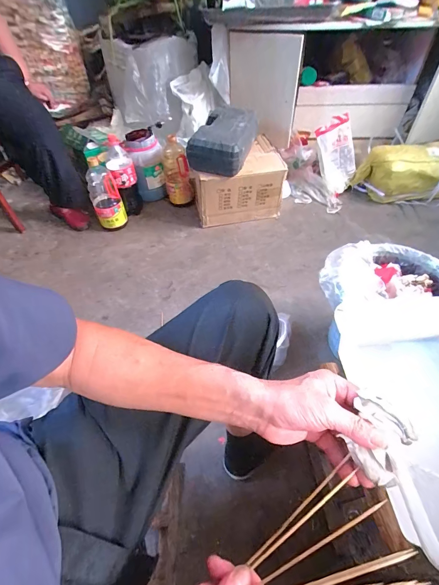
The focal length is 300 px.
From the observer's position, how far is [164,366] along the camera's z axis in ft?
1.056

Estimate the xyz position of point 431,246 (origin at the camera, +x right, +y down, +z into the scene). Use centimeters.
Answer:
(77.6, -17.0, 108.4)

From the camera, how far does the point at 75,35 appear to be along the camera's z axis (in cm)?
113.8

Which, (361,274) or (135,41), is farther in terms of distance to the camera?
(135,41)

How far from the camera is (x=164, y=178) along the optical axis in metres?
1.226

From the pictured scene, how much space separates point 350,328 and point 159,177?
0.981 meters

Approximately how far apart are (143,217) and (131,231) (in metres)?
0.102

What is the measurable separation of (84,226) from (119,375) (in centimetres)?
105.8

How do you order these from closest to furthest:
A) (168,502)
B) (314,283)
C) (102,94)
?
(168,502) → (314,283) → (102,94)

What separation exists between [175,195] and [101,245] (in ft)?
1.212

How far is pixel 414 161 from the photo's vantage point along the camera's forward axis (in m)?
1.148

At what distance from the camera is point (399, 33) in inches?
41.64

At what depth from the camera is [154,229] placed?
1.186 metres

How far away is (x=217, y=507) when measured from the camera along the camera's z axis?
0.649 m

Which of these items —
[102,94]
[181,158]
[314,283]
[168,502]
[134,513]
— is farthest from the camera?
[102,94]

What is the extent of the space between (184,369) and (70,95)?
55.96 inches

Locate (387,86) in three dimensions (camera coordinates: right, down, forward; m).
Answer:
(0.675, -0.829, 1.189)

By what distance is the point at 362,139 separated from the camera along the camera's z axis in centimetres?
134.2

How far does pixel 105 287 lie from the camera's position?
1034 millimetres

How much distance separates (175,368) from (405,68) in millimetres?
1472

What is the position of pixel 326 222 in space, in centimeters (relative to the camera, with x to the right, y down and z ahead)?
(43.2, -28.0, 119.0)

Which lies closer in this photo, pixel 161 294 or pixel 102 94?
pixel 161 294
